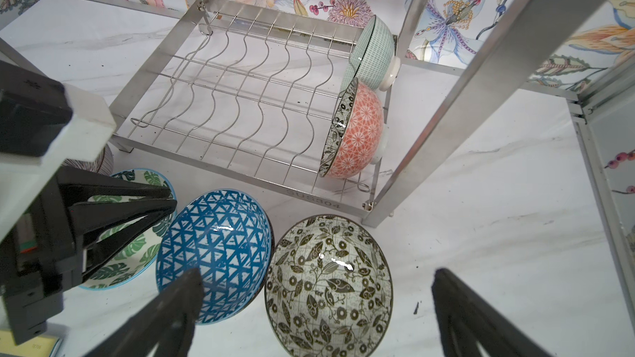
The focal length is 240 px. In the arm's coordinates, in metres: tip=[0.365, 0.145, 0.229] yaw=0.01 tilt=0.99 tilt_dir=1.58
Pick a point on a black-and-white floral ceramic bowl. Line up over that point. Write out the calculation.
Black-and-white floral ceramic bowl: at (328, 278)
Spot straight below the gripper: (312, 288)
Offset right in the image ≈ 0.017 m
Offset up in the image ≈ 0.009 m
Image right, in the arm's axes = (cos(yaw), sin(yaw)) = (cos(0.01), sin(0.01)) = (1.000, 0.010)
Image up, in the arm's axes = (-sin(yaw), cos(yaw)) = (-0.010, 1.000)
Move = offset right · image right + offset up · image up = 0.017 · (1.000, 0.010) + 0.009 · (-0.010, 1.000) = (0.017, 0.009) m
New position = tip + move = (0.365, 0.145) + (0.017, 0.009) = (0.382, 0.154) m
Distance to move = √(0.017² + 0.009²) = 0.019 m
Already lined up (within 0.02 m)? 0.019 < 0.02, so yes
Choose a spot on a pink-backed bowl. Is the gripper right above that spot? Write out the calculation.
Pink-backed bowl: at (356, 130)
Spot straight below the gripper: (312, 288)
Offset right in the image ≈ 0.041 m
Offset up in the image ≈ 0.123 m
Image right, in the arm's axes = (cos(yaw), sin(yaw)) = (cos(0.01), sin(0.01)) = (1.000, 0.010)
Image up, in the arm's axes = (-sin(yaw), cos(yaw)) = (-0.010, 1.000)
Move = offset right · image right + offset up · image up = 0.041 · (1.000, 0.010) + 0.123 · (-0.010, 1.000) = (0.040, 0.123) m
New position = tip + move = (0.365, 0.145) + (0.040, 0.123) = (0.405, 0.268) m
Distance to move = √(0.040² + 0.123²) = 0.129 m
Lined up (within 0.02 m)? 0.129 ≥ 0.02, so no
